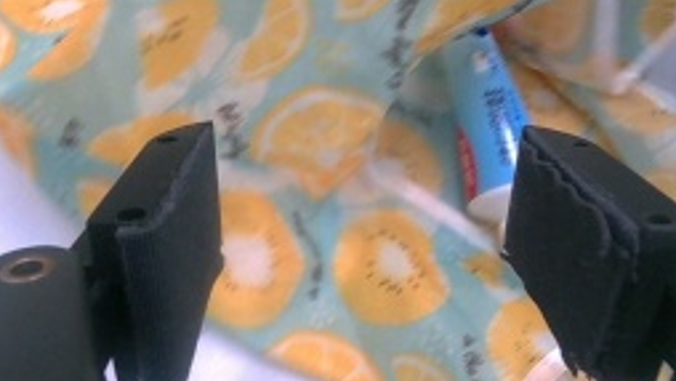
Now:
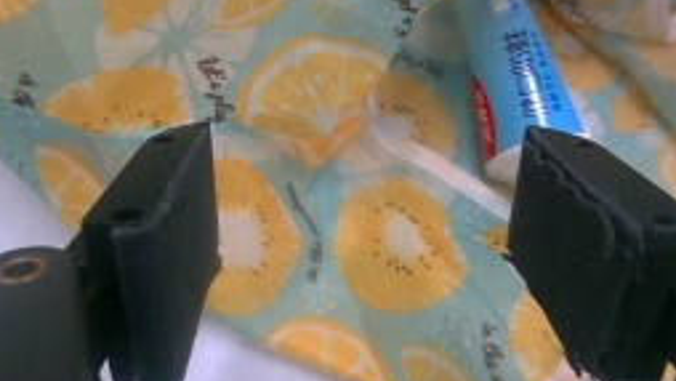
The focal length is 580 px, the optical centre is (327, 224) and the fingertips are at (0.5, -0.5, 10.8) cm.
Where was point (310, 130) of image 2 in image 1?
[315, 165]
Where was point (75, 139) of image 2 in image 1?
[108, 171]
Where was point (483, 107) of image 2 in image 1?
[466, 154]
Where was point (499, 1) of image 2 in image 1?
[479, 63]
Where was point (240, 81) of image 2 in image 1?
[254, 123]
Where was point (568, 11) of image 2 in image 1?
[529, 59]
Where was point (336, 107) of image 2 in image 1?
[338, 147]
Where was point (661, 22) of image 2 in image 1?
[608, 76]
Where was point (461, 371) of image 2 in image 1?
[446, 377]
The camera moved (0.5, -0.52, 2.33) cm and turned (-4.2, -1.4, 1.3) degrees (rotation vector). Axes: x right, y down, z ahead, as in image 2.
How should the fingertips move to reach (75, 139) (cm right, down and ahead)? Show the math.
Match in image 1: (108, 171)
Lens distortion: small
Without the rotation = (108, 171) rotated by (4.2, 1.4, -1.3) degrees = (121, 133)
Parallax in x = 121 - 75 = 46 px
Pixels from centre = 121 - 327 = -206 px
Depth = (focal length * move right - pixels from centre * move ahead) / parallax = (580 * 0.5 - (-206) * 2.33) / 46 = (290 - (-479.98)) / 46 = 769.98 / 46 = 16.7 cm
Right of the camera = (x - centre x) * depth / focal length = (75 - 327) * 16.7 / 580 = -7.3 cm
Down from the camera = (y - centre y) * depth / focal length = (139 - 224) * 16.7 / 580 = -2.4 cm
From the fingertips = (right, down, depth) - fingertips = (-7.3, -2.4, 16.7) - (0.5, -0.5, 10.8) = (-7.8, -1.9, 5.9) cm
Between the fingers? no
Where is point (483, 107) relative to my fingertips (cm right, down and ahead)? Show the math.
Match in image 1: (466, 154)
Lens distortion: small
Without the rotation = (466, 154) rotated by (4.2, 1.4, -1.3) degrees = (481, 106)
Parallax in x = 481 - 483 = -2 px, too small to triangulate
Estimated depth ~ 19.9 cm
Right of the camera = (x - centre x) * depth / focal length = (483 - 327) * 19.9 / 580 = 5.4 cm
Down from the camera = (y - centre y) * depth / focal length = (107 - 224) * 19.9 / 580 = -4.0 cm
From the fingertips = (right, down, depth) - fingertips = (5.4, -4.0, 19.9) - (0.5, -0.5, 10.8) = (4.9, -3.5, 9.1) cm
Between the fingers? no
